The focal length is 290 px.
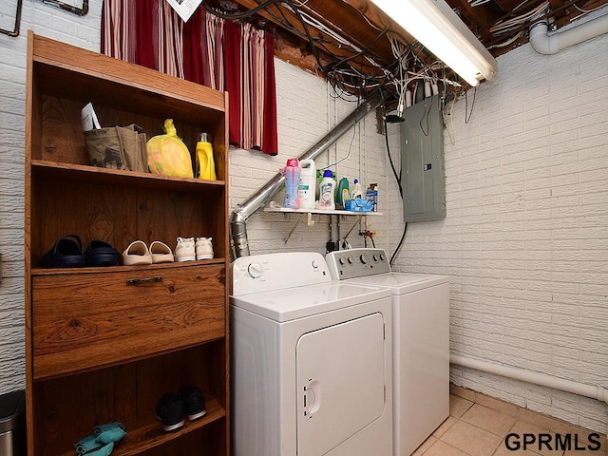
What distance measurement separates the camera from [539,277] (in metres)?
1.94

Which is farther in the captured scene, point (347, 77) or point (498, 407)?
point (347, 77)

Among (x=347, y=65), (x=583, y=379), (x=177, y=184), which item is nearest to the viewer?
(x=177, y=184)

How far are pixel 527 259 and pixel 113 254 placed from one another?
2437 mm

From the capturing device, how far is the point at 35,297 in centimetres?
93

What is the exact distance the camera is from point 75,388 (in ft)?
4.14

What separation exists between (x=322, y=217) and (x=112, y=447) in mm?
1795

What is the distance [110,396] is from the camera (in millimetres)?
1336

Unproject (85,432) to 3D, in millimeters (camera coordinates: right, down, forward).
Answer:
(-961, 903, 1275)

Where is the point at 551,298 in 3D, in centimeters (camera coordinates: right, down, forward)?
(162, 46, 189)

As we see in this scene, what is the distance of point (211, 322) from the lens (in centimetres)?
129

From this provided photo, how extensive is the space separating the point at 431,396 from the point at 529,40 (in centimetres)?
245

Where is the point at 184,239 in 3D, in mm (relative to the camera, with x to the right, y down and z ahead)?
(-546, 54, 1325)

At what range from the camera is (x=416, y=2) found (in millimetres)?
1345

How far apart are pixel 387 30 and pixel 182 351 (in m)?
2.37

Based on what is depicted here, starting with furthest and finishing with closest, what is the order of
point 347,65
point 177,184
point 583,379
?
point 347,65, point 583,379, point 177,184

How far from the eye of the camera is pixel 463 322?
2.29 m

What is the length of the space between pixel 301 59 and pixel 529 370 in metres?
2.74

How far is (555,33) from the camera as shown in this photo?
1.84 metres

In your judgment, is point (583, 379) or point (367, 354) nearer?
point (367, 354)

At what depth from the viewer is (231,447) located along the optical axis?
1.45 meters

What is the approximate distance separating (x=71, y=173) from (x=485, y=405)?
290 cm

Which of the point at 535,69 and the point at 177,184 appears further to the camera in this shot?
the point at 535,69
